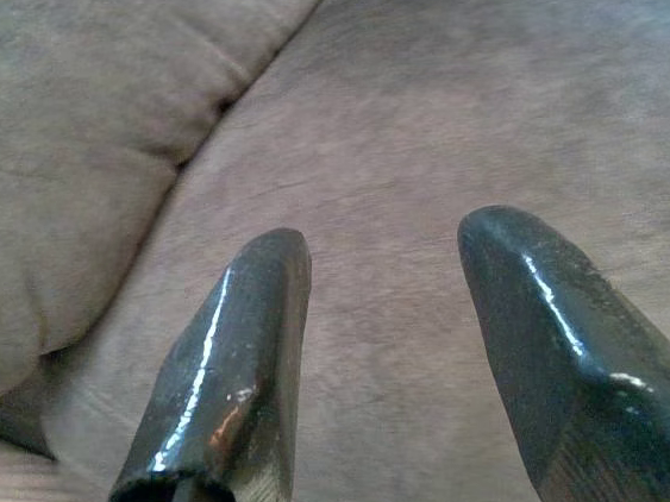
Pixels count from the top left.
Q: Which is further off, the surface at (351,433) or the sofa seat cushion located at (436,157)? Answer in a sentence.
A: Of the surface at (351,433) and the sofa seat cushion located at (436,157), the one sitting further away is the sofa seat cushion located at (436,157).
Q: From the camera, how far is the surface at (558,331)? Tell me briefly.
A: The camera depth at the surface at (558,331) is 2.5 inches.
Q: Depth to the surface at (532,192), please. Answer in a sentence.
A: The z-distance from the camera to the surface at (532,192) is 8.1 inches.
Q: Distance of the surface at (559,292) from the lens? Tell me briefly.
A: The surface at (559,292) sits 2.6 inches from the camera.
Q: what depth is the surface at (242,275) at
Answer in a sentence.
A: The surface at (242,275) has a depth from the camera of 2.8 inches.
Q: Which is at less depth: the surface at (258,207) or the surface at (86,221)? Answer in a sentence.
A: In the depth comparison of the surface at (258,207) and the surface at (86,221), the closer one is the surface at (86,221).
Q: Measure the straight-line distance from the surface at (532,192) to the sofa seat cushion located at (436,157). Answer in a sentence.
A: Taking depth into account, the surface at (532,192) and the sofa seat cushion located at (436,157) are 1.8 inches apart.
